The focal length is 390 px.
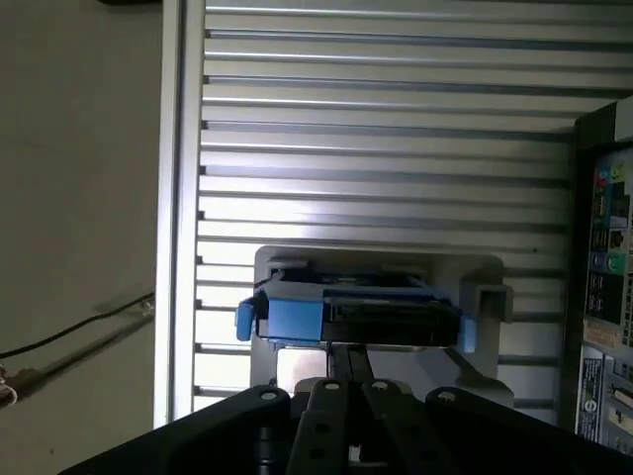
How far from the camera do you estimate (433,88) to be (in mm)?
347

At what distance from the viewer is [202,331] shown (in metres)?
0.351

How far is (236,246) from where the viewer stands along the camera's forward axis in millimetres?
348

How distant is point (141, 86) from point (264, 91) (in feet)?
3.349

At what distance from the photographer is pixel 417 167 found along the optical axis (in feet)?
1.137

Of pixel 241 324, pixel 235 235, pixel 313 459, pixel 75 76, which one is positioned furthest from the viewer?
pixel 75 76

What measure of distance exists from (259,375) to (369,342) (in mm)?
178

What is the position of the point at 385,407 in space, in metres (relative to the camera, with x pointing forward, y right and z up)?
(0.104, 0.018, -0.044)

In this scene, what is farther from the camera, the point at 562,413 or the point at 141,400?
the point at 141,400

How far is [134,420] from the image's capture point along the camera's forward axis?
3.901 feet

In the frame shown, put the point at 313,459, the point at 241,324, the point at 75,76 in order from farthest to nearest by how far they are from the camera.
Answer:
1. the point at 75,76
2. the point at 241,324
3. the point at 313,459

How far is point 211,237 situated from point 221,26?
18.9 centimetres

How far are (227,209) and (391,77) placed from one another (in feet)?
0.611

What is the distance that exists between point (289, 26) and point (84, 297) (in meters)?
1.143

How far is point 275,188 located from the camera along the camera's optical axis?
348 mm

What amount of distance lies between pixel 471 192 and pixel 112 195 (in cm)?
113.0

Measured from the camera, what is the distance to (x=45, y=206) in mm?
1191

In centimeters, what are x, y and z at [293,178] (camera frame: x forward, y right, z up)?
(34.8, -2.0, 5.7)

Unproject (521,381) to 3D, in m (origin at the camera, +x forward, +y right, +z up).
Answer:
(0.369, 0.195, -0.131)

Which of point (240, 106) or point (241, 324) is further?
point (240, 106)

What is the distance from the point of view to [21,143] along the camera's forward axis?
3.918 feet

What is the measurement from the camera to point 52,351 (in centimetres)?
119.8
